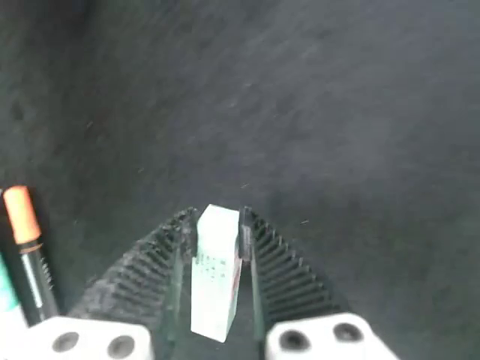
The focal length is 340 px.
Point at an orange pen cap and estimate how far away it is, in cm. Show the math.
Pixel: (20, 214)
Edges: (13, 186), (29, 242)
Apparent size = √((29 − 13)² + (242 − 186)²) = 58 px
Actual size ≈ 3.0 cm
Distance = focal length × actual size ÷ apparent size = 340 × 3.0 ÷ 58 = 17.6 cm
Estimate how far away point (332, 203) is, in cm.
18.2
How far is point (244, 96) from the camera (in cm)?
17.2
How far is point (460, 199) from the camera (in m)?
0.185
